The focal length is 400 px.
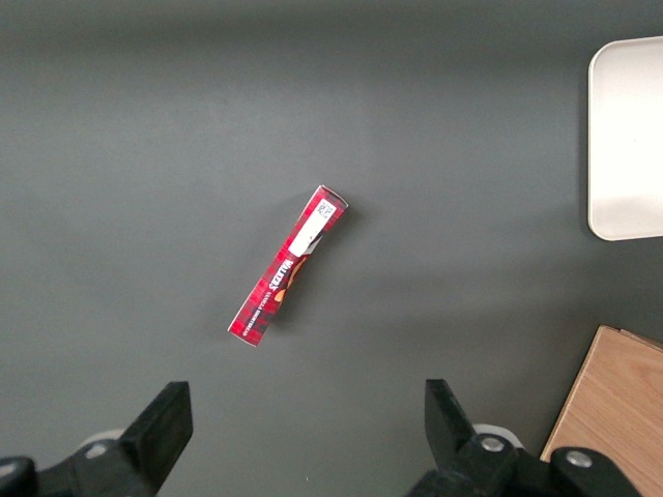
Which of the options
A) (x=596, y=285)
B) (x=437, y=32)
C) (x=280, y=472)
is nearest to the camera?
(x=437, y=32)

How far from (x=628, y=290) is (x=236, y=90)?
624 millimetres

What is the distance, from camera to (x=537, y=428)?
619mm

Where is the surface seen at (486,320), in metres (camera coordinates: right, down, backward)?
(0.221, 0.097, -0.585)

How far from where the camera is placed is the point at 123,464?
92 millimetres

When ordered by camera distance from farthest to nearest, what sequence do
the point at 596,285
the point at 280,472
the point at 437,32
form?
the point at 280,472
the point at 596,285
the point at 437,32

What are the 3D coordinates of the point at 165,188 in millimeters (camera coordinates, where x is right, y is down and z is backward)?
(-232, -89, -550)

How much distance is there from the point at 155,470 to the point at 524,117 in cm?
57.9

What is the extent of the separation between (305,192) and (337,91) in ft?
0.456

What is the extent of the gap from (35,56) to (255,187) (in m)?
0.325

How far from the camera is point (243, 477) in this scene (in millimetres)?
625

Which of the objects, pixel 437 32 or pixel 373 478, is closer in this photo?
pixel 437 32

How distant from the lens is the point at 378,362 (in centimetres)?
59.6

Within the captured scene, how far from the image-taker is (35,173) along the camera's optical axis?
544 mm

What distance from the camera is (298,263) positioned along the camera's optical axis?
0.509m

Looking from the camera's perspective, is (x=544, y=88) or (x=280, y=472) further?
(x=280, y=472)

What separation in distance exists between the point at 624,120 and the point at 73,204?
2.506ft

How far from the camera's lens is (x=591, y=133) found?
1.784 feet

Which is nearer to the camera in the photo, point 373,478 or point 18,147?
point 18,147

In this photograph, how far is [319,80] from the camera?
20.79 inches

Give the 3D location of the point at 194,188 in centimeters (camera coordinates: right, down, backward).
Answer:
(-19.2, -8.9, -55.0)

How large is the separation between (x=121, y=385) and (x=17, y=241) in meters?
0.251

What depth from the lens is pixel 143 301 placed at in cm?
57.4
